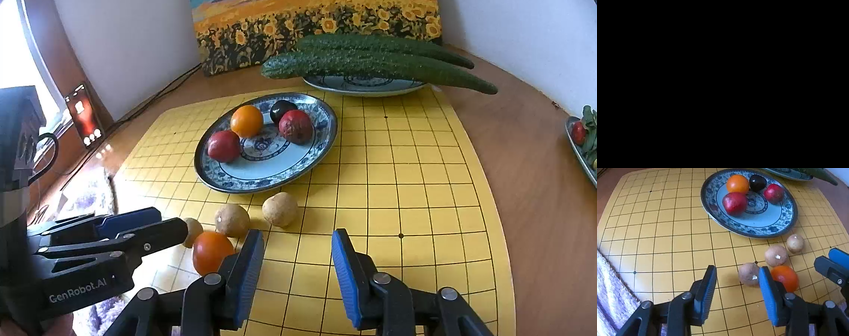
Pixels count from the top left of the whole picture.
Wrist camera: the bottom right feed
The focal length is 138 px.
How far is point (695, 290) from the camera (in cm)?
8.6
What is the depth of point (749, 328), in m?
0.115
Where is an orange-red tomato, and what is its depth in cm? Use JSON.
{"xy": [785, 278], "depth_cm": 12.3}
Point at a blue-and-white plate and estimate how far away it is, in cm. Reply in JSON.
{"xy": [765, 224], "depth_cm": 18.7}
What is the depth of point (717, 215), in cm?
17.2
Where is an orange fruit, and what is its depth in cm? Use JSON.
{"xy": [737, 184], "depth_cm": 18.5}
